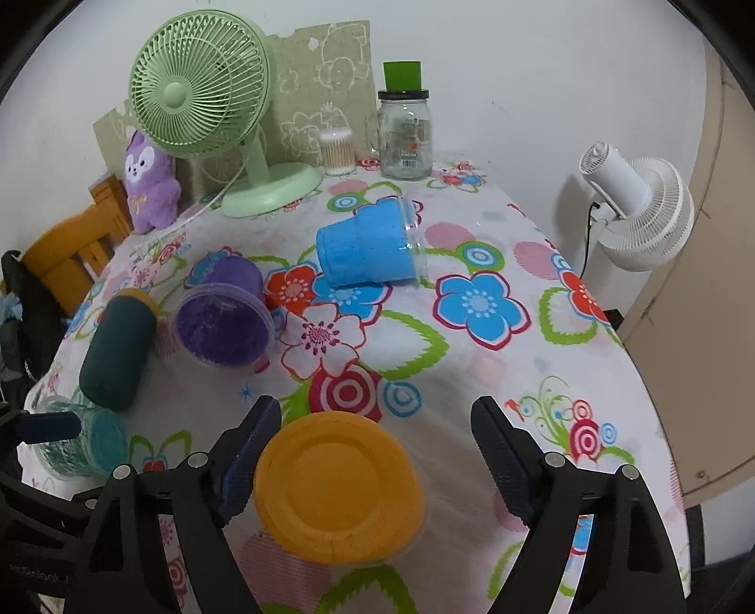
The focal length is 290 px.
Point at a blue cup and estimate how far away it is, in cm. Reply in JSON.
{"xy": [376, 246], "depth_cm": 20.9}
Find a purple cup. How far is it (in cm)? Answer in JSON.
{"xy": [224, 325], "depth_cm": 21.1}
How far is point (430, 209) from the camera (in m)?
0.335
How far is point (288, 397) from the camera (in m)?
0.188
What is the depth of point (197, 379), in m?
0.201
